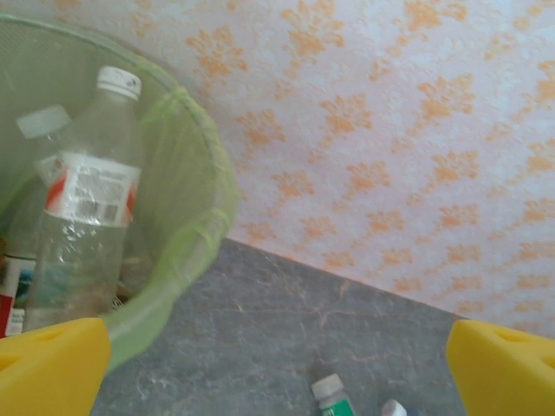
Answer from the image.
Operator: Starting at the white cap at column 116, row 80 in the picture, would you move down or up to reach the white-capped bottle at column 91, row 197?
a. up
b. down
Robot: b
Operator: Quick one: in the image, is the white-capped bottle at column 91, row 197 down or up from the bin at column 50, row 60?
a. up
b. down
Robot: b
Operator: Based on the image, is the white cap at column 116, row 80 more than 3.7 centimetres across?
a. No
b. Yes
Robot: a
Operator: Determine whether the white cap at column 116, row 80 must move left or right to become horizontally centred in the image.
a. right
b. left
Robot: a
